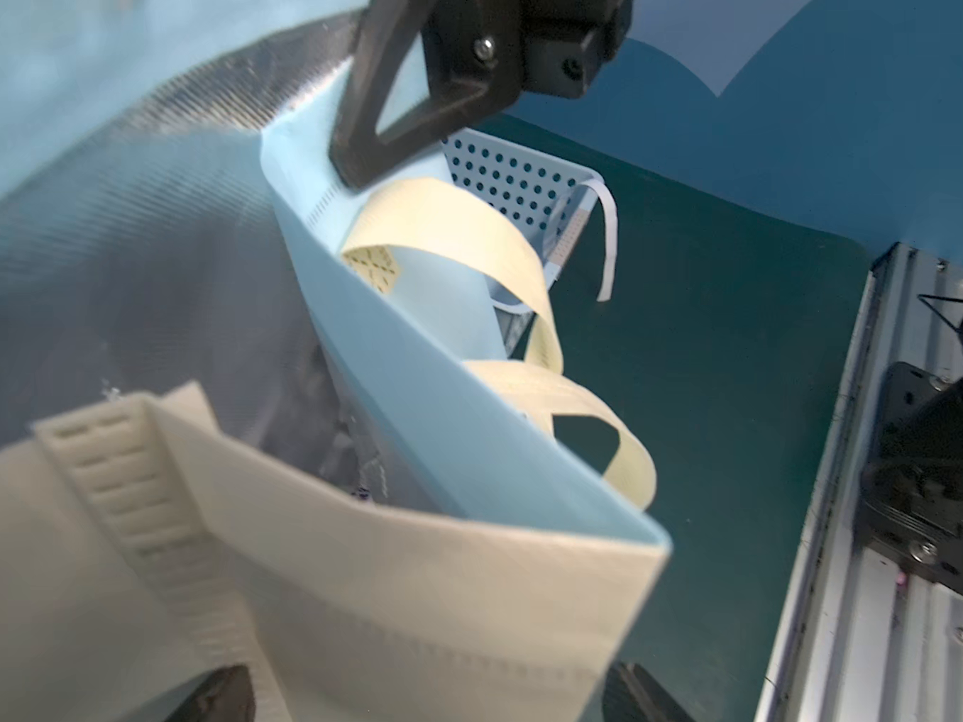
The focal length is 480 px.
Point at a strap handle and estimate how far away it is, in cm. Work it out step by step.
Position in the image: (422, 215)
Edge pixels: (365, 204), (551, 306)
Size in the image = √((551 - 365)² + (306 - 204)²) = 212 px
Real size ≈ 7.0 cm
Distance from the camera = focal length · real size / size in the image = 480 · 7.0 / 212 = 15.8 cm
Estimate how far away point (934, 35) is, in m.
0.44
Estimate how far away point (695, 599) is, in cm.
30.5
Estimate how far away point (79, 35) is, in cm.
7.1
